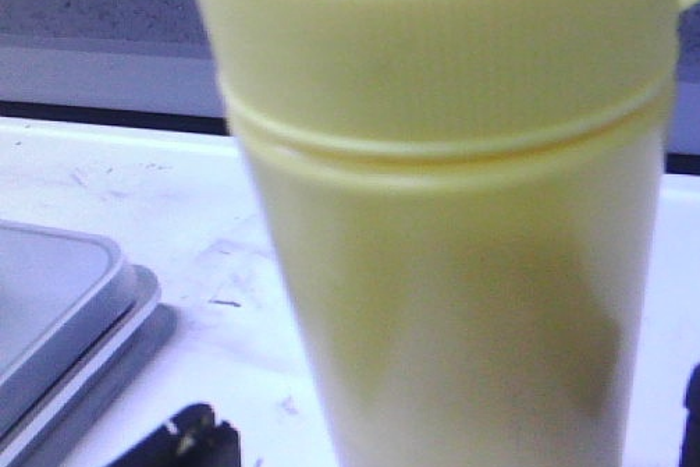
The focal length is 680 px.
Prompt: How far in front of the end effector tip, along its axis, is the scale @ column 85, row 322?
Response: Approx. 112 mm.

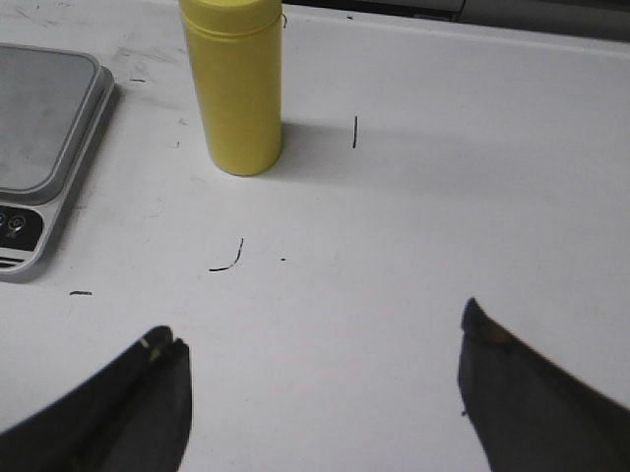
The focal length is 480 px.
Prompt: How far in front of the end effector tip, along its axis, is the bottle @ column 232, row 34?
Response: Approx. 206 mm.

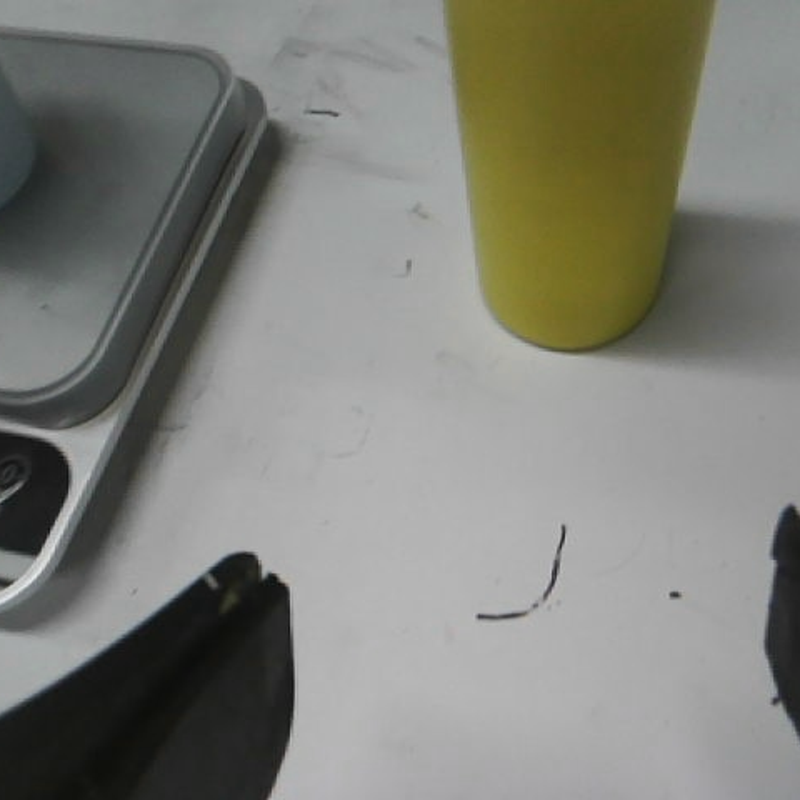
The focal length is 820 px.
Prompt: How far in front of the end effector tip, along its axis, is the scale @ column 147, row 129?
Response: Approx. 196 mm.

